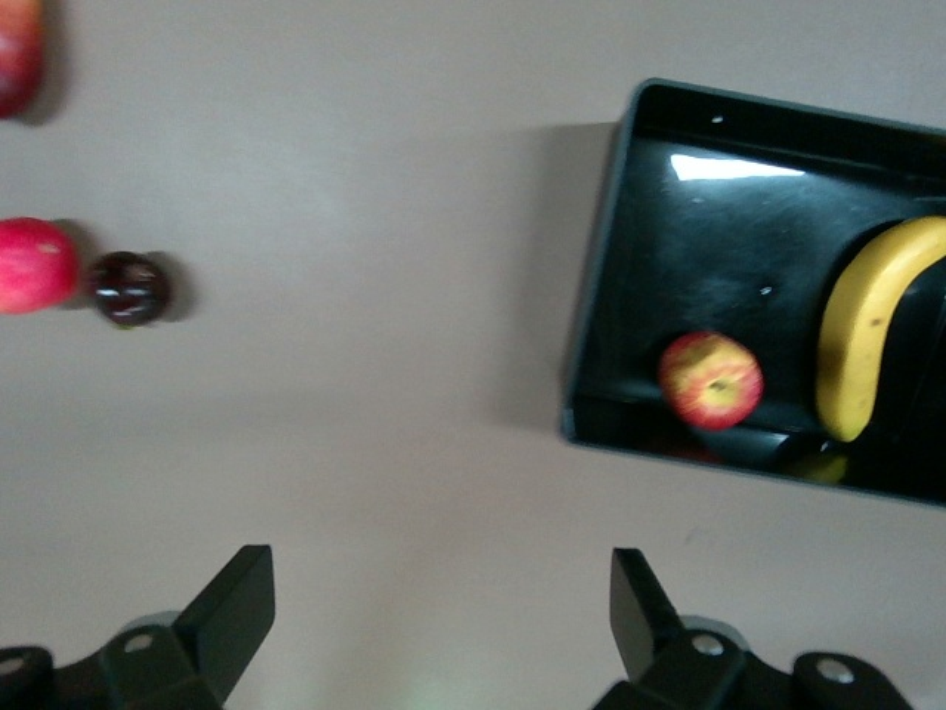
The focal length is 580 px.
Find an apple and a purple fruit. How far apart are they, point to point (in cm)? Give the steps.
Apple: pixel (711, 382), depth ≈ 42.2 cm
Purple fruit: pixel (127, 289), depth ≈ 44.0 cm
Offset across the image ≈ 44.9 cm
Depth offset = 44.0 − 42.2 = 1.8 cm
Total distance = √(offset across the image² + depth offset²) = √(44.9² + 1.8²) = 44.9 cm
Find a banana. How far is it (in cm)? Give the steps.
Pixel: (865, 324)
Opposite edges: (820, 421), (914, 217)
Apparent size = √((914 − 820)² + (421 − 217)²) = 225 px
True size ≈ 17.0 cm
Distance from the camera = focal length × true size ÷ apparent size = 580 × 17.0 ÷ 225 = 43.8 cm
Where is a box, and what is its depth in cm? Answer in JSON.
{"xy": [605, 298], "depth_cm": 47.5}
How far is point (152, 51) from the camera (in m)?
0.44
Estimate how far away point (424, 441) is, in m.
0.52
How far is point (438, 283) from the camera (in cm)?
47.8
